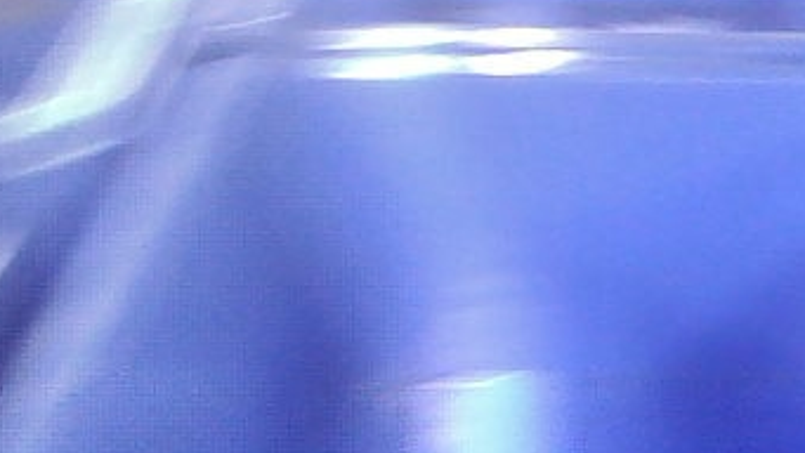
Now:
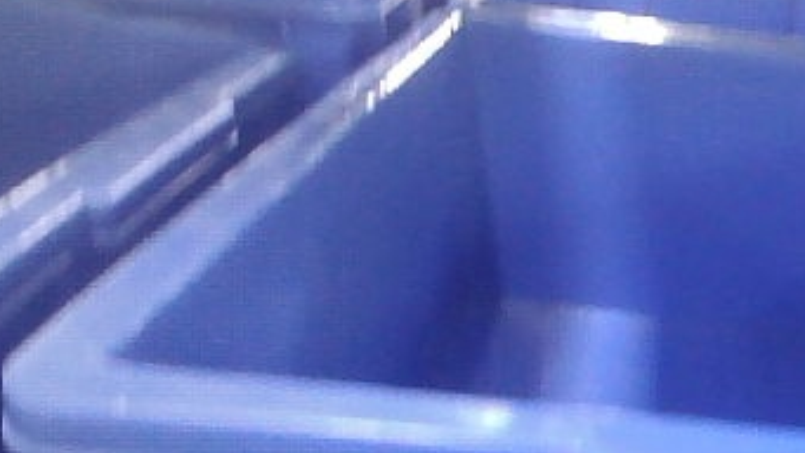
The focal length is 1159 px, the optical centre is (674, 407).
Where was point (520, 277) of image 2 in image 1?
[372, 346]
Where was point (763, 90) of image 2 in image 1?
[644, 114]
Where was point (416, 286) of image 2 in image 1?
out of view
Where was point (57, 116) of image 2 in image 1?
out of view
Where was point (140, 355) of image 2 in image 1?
out of view
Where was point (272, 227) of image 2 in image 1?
out of view
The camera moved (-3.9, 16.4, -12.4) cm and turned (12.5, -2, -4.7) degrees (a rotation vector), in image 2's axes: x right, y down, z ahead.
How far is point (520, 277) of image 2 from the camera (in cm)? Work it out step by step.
Same point in image 1: (372, 346)
Lens distortion: small
With the camera's turn undone = (372, 346) rotated by (-12.5, 2, 4.7) degrees = (408, 577)
Parallax in y = 577 − 277 = 300 px
Pixels from centre = 577 − 407 = 170 px
Depth = (focal length × move down − pixels from centre × move ahead) ÷ parallax = (1159 × 16.4 − 170 × (-12.4)) ÷ 300 = (19007.6 − (-2108)) ÷ 300 = 21115.6 ÷ 300 = 70.4 cm
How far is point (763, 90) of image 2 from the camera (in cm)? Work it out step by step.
Same point in image 1: (644, 114)
Lens distortion: small
With the camera's turn undone = (644, 114) rotated by (-12.5, 2, 4.7) degrees = (698, 373)
Parallax in y = 373 − 90 = 283 px
Pixels from centre = 373 − 407 = -34 px
Depth = (focal length × move down − pixels from centre × move ahead) ÷ parallax = (1159 × 16.4 − (-34) × (-12.4)) ÷ 283 = (19007.6 − 421.6) ÷ 283 = 18586 ÷ 283 = 65.7 cm
